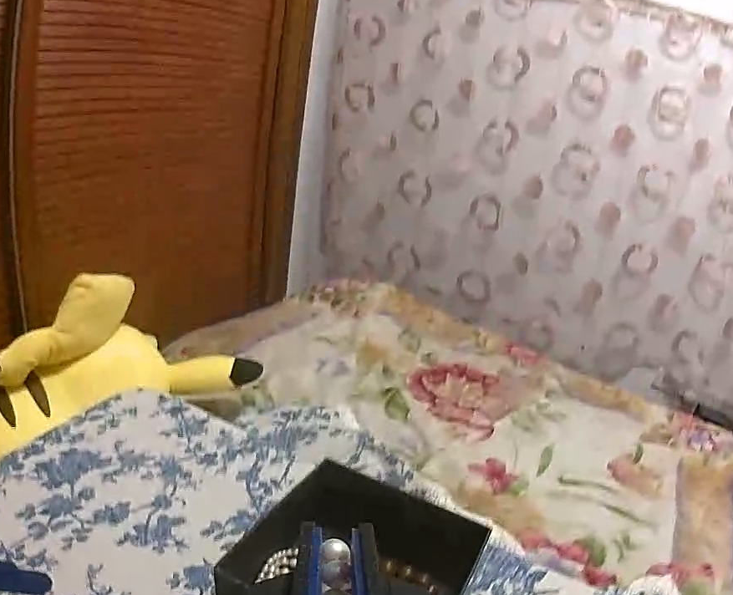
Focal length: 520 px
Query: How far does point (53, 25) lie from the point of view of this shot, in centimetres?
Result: 69.7cm.
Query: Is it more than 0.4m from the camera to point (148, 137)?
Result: Yes.
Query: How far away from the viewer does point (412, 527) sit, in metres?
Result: 0.324m.
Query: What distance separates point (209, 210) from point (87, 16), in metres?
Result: 0.586m.
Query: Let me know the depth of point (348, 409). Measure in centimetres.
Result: 101.8cm.
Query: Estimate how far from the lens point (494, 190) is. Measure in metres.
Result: 2.029m.
